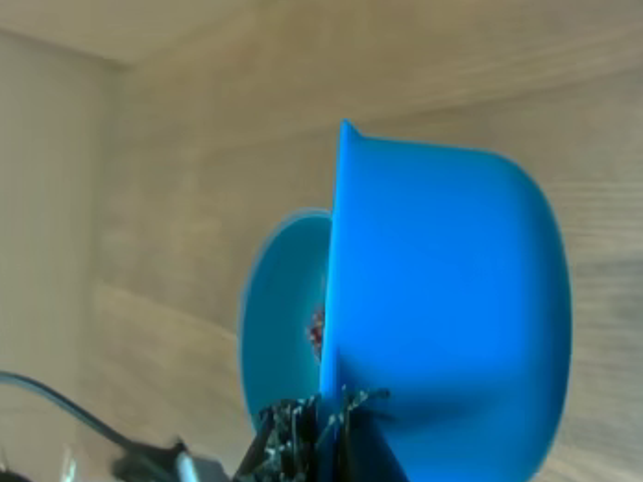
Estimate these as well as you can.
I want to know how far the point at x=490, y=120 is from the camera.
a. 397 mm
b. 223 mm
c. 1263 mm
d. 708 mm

a.

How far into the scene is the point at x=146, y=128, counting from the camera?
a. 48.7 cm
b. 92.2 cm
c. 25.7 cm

b.

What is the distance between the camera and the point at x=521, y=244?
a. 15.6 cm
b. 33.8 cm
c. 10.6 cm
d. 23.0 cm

c.

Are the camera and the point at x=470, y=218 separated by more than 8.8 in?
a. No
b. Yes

a.

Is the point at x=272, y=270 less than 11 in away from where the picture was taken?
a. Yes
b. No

b.

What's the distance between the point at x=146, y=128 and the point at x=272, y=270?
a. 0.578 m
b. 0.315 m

a.

